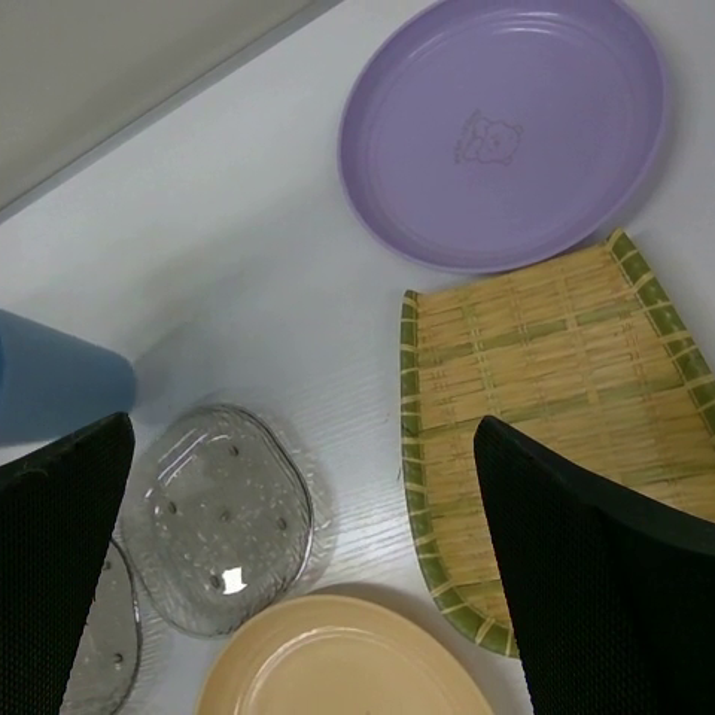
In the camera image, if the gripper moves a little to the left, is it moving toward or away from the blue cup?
Toward
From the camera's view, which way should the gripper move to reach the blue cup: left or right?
Left
